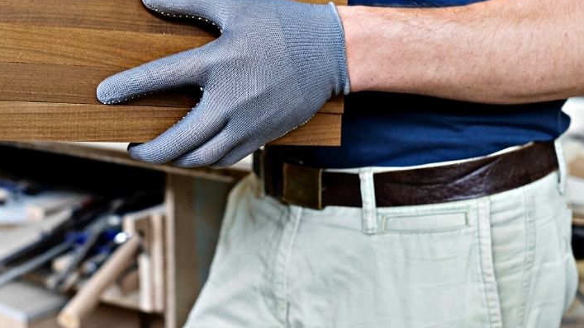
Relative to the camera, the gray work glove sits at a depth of 615mm.
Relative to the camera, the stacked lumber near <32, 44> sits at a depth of 625mm.
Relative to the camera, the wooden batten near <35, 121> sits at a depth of 632mm.
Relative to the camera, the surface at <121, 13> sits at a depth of 645mm.
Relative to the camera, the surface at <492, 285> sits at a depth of 716mm.
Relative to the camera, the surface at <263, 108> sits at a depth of 624mm.
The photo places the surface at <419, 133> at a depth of 732mm.
